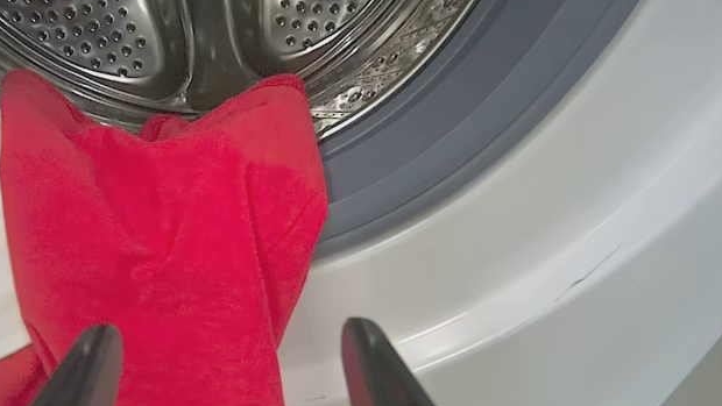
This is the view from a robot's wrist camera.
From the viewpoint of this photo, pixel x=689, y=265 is 0.305 m away.
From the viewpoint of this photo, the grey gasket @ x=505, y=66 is 0.237 m away.
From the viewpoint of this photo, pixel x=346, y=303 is 0.281 m away.
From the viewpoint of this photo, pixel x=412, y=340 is 0.295 m away.
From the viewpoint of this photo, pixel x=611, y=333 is 0.324 m away.
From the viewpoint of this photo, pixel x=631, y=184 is 0.266 m away.
